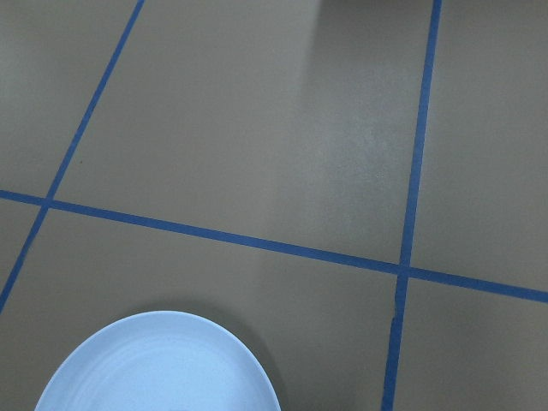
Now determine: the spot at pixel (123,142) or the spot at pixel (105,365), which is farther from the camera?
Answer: spot at pixel (123,142)
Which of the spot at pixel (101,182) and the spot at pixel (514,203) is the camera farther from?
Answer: spot at pixel (101,182)
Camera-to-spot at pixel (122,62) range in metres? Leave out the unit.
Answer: 0.518
